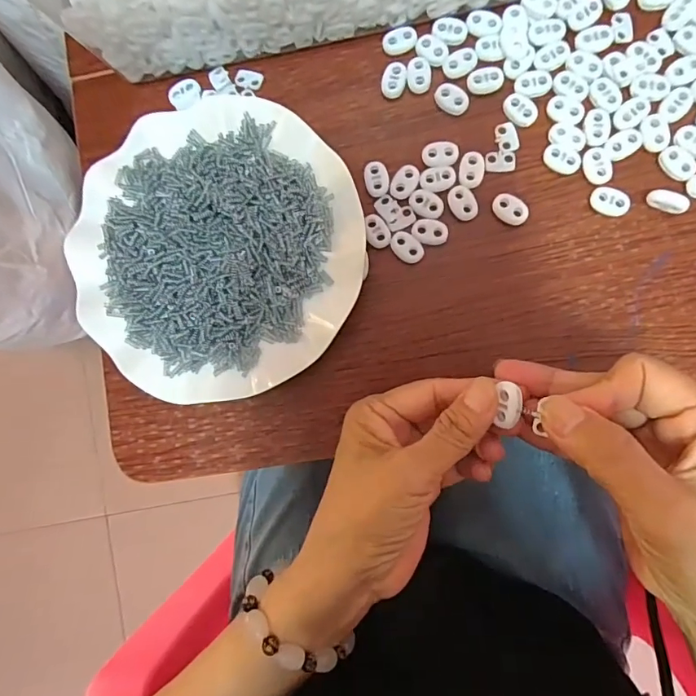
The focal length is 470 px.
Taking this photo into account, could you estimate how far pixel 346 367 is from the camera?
0.30 m

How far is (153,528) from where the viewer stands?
974mm

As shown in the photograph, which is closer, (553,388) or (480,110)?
(553,388)

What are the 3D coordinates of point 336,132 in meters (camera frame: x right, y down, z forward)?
(-0.007, -0.144, 0.314)

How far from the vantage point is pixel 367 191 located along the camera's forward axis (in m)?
0.30

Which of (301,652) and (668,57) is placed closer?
(301,652)

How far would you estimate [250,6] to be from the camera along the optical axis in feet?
0.90

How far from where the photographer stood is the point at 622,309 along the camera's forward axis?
0.941ft

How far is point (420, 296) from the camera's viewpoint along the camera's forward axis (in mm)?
300

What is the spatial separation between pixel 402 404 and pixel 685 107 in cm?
25.1

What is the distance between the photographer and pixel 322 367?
0.991 ft

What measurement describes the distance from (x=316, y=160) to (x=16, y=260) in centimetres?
45.4

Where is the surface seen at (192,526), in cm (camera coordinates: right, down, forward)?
(-35.4, 40.6, 106.9)

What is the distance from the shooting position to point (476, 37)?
0.990 feet

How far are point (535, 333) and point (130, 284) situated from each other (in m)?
0.26

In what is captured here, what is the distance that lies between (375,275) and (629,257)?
15.6cm

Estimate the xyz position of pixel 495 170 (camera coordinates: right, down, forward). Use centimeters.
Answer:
(9.3, -11.3, 29.7)

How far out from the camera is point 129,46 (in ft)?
0.96

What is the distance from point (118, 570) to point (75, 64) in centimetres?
87.6

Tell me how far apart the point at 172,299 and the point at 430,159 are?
7.37 inches
